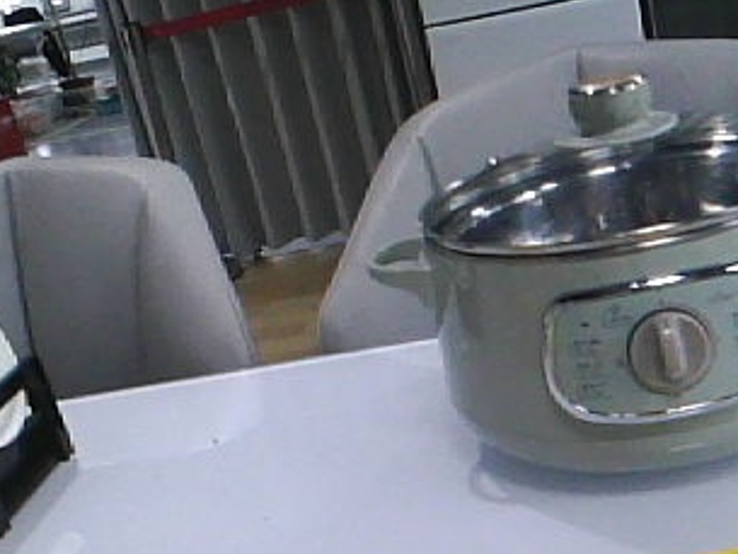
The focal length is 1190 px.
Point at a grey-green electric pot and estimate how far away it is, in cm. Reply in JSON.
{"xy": [644, 301], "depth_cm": 57.3}
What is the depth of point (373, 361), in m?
0.893
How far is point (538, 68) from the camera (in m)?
1.046
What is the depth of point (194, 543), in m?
0.687
